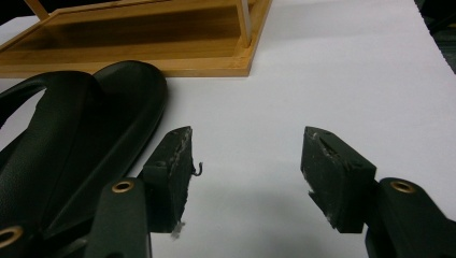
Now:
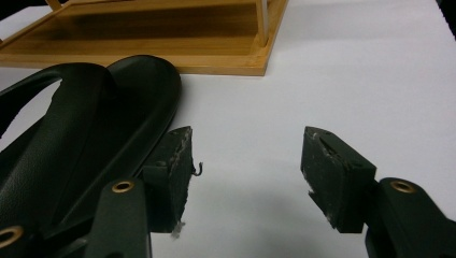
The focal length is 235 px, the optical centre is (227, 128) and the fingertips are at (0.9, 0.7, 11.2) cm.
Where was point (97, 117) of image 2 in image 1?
[84, 124]
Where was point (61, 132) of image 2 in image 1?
[46, 140]
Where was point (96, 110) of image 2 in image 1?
[81, 116]
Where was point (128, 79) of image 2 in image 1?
[114, 84]
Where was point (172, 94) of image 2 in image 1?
[158, 97]
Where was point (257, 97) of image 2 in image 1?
[242, 97]
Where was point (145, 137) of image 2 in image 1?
[132, 140]
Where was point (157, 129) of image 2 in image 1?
[144, 132]
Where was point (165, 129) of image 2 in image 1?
[152, 131]
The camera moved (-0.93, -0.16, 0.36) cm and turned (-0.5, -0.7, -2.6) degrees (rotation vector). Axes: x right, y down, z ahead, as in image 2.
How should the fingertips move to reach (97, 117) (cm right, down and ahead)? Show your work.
In image 1: (84, 124)
Lens distortion: small
Corrected for the turn = (84, 124) rotated by (0.5, 0.7, 2.6) degrees = (88, 116)
Disparity in x = 88 - 97 = -9 px, too small to triangulate
Estimated depth ≈ 18.2 cm
Right of the camera = (x - centre x) × depth / focal length = (97 - 227) × 18.2 / 235 = -10.1 cm
Down from the camera = (y - centre y) × depth / focal length = (117 - 128) × 18.2 / 235 = -0.9 cm
From the fingertips = (right, down, depth) - fingertips = (-10.1, -0.9, 18.2) - (0.9, 0.7, 11.2) = (-11.0, -1.6, 7.0) cm
Between the fingers? no
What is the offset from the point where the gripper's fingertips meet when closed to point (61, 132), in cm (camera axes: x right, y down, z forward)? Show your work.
In image 1: (46, 140)
Lens distortion: small
Corrected for the turn = (46, 140) rotated by (0.5, 0.7, 2.6) degrees = (50, 130)
Disparity in x = 50 - 61 = -11 px
Pixels from centre = 50 - 227 = -177 px
Depth = (focal length × move right - pixels from centre × move ahead) / disparity = (235 × (-0.93) - (-177) × 0.36) / (-11) = (-218.55 - (-63.72)) / (-11) = -154.83 / (-11) = 14.1 cm
Right of the camera = (x - centre x) × depth / focal length = (61 - 227) × 14.1 / 235 = -10.0 cm
Down from the camera = (y - centre y) × depth / focal length = (132 - 128) × 14.1 / 235 = 0.2 cm
From the fingertips = (right, down, depth) - fingertips = (-10.0, 0.2, 14.1) - (0.9, 0.7, 11.2) = (-10.9, -0.5, 2.9) cm
Between the fingers? no
